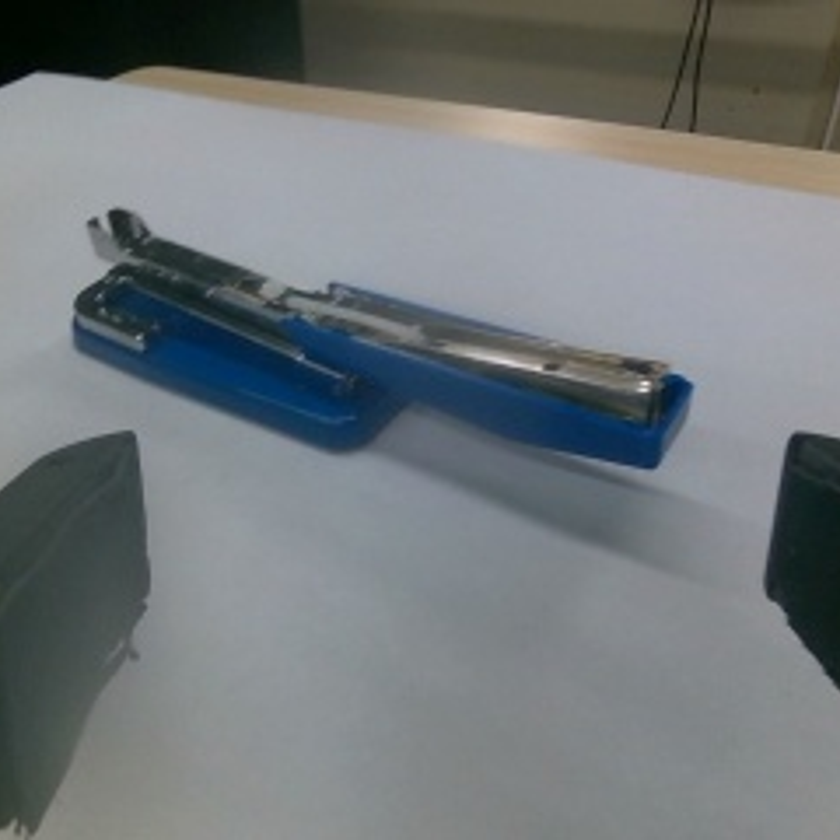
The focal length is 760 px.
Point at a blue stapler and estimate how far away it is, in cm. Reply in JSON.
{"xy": [313, 358], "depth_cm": 22.8}
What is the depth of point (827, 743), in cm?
14.9
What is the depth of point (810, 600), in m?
0.079
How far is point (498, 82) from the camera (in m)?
1.424
